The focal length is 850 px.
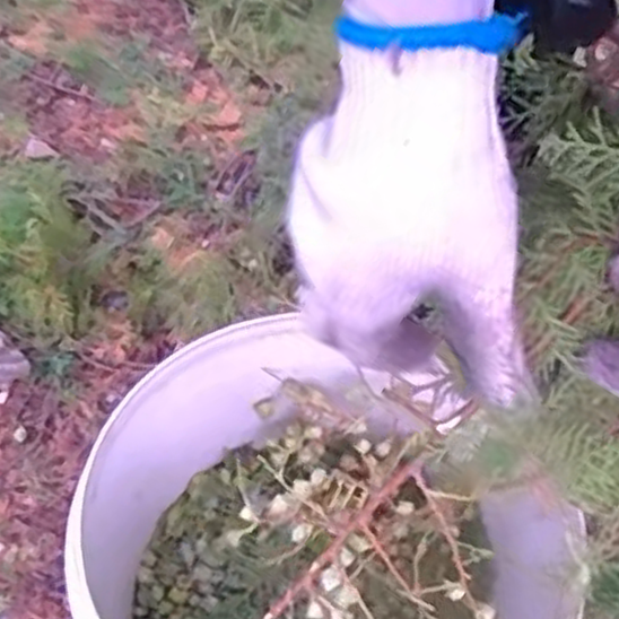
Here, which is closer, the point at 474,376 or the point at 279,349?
the point at 474,376

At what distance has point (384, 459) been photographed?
61.4 cm

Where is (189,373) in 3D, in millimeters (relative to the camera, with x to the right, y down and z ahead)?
(-81, 44, 568)

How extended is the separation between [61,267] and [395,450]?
514mm

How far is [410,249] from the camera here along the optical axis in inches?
12.77

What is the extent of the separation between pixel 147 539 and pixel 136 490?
0.244 feet

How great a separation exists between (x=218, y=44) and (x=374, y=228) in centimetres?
104.2

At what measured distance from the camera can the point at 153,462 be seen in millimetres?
595

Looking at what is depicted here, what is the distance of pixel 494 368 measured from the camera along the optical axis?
33.9 cm

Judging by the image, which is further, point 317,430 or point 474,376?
point 317,430

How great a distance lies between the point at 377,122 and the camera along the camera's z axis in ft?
1.05

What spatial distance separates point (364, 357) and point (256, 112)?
89.4 centimetres

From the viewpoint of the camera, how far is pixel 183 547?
65.1cm

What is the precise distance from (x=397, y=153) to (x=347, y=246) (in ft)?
0.13

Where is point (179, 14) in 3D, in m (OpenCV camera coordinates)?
(-0.200, -0.447, 1.358)

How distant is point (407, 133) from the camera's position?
31.1 centimetres

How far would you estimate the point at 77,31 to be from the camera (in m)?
1.33

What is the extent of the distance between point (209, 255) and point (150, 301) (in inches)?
4.31

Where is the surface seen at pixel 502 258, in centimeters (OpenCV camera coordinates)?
(7.4, -1.9, 33.2)

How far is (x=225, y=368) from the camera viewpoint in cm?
58.7
